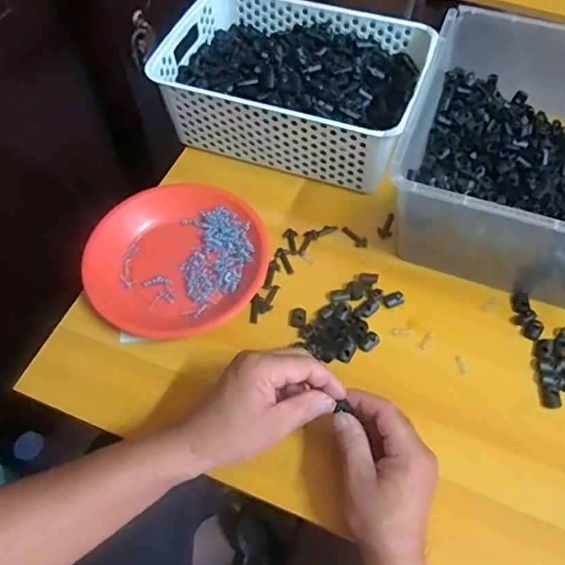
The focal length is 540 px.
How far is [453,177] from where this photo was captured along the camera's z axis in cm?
62.8

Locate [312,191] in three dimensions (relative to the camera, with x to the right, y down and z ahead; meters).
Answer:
(0.037, -0.111, 0.654)

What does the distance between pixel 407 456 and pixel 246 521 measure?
1.756ft

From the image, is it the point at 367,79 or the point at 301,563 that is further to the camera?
the point at 301,563

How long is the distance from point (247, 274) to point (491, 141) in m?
0.344

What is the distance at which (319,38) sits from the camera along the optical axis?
2.210 feet

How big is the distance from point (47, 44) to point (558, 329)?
653mm

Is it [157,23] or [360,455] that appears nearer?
[360,455]

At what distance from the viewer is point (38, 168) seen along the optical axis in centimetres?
71.8

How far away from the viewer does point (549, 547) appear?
0.467 m

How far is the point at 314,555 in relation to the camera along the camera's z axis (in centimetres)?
84.8

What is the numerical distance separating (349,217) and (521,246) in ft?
0.633

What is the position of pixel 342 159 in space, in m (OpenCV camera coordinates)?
(0.069, -0.140, 0.610)

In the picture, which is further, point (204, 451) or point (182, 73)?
point (182, 73)

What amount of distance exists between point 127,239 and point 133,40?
0.279m

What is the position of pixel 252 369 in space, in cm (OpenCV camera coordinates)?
(-2.4, 6.8, 42.8)

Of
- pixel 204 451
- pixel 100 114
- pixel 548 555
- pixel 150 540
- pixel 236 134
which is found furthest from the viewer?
pixel 100 114

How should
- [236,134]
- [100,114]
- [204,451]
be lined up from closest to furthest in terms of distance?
1. [204,451]
2. [236,134]
3. [100,114]

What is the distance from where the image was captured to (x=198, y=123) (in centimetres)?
64.7

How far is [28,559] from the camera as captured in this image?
1.274 ft

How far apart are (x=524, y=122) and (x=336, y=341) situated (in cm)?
37.6

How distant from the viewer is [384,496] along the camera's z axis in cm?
41.3

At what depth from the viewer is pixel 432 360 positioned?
0.541m
